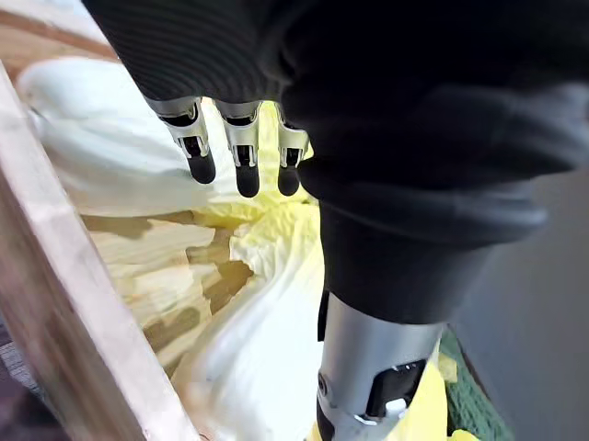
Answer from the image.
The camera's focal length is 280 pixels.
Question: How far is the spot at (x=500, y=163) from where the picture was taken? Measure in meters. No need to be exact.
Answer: 0.04 m.

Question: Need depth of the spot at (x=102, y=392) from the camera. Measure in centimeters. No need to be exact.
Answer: 9 cm.

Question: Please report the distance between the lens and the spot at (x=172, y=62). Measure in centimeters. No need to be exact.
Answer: 7 cm.

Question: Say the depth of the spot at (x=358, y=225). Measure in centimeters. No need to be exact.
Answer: 5 cm.

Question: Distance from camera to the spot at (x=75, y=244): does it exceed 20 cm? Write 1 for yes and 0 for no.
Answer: 0

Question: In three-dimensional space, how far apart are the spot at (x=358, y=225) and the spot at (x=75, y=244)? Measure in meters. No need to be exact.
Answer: 0.11 m.

